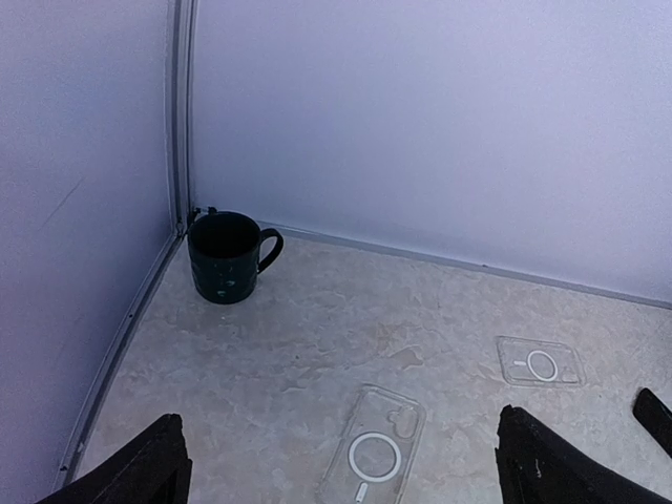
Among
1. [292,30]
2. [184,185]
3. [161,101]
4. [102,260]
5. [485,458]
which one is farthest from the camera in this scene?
[184,185]

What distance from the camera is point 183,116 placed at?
479 millimetres

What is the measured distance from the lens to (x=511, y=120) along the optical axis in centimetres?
46.8

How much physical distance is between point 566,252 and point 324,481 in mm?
579

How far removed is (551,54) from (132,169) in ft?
1.892

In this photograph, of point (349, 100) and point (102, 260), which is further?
point (349, 100)

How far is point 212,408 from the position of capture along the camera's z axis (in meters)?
0.347

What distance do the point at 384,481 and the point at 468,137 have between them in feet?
1.484

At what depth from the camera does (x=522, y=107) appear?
0.453m

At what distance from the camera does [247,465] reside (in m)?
0.309

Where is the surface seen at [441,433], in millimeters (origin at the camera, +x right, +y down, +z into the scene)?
(117, 202, 372)

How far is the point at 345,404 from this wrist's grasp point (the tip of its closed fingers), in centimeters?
31.0

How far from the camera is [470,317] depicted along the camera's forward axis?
1.693 feet

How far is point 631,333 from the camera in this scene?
1.827ft

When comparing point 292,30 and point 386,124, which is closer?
point 292,30

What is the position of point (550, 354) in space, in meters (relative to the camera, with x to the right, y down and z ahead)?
(0.324, 0.154, 0.485)

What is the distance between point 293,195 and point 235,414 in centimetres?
34.3

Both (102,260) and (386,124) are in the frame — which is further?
(386,124)

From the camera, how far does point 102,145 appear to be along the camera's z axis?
331mm

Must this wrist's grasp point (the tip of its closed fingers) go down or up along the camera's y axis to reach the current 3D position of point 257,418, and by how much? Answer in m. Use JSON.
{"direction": "down", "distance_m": 0.119}

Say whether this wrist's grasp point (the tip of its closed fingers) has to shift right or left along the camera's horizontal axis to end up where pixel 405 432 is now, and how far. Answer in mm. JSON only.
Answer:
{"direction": "right", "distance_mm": 73}

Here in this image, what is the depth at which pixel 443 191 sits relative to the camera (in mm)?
552

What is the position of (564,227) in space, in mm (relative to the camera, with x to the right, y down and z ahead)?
(404, -45, 576)

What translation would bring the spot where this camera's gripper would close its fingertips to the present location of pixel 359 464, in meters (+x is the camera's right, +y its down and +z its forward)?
(0.021, 0.162, 0.238)

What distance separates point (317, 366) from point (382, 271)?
199 millimetres

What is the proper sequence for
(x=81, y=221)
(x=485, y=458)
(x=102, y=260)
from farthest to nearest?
(x=102, y=260) > (x=485, y=458) > (x=81, y=221)

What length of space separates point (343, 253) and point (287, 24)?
34.1cm
